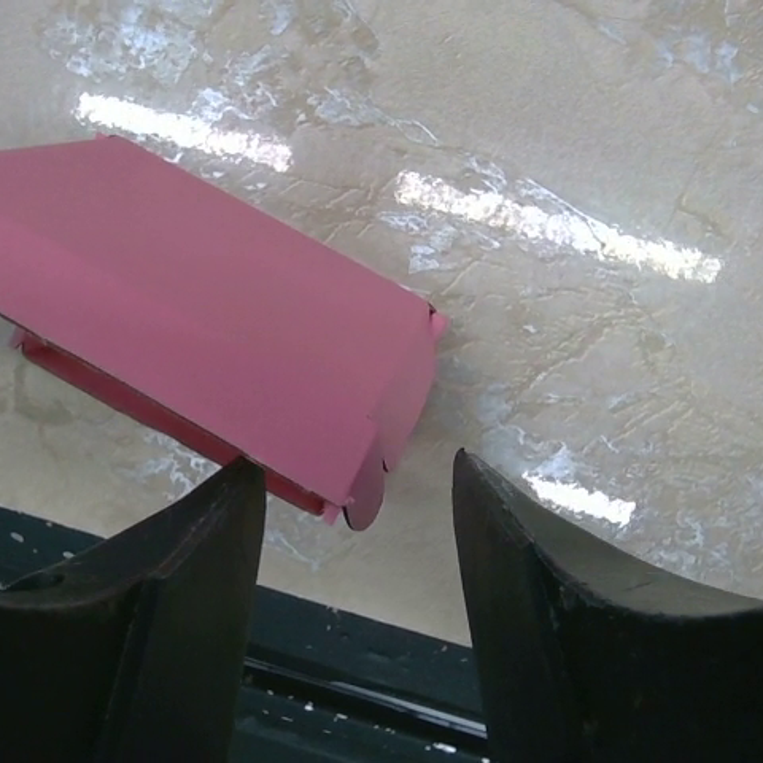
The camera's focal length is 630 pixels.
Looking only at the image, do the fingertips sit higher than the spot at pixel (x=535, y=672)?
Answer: Yes.
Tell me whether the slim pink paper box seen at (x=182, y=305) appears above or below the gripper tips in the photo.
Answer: Above.
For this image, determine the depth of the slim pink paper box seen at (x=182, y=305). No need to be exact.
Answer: 14cm.
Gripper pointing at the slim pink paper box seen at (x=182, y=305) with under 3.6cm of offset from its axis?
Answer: No.
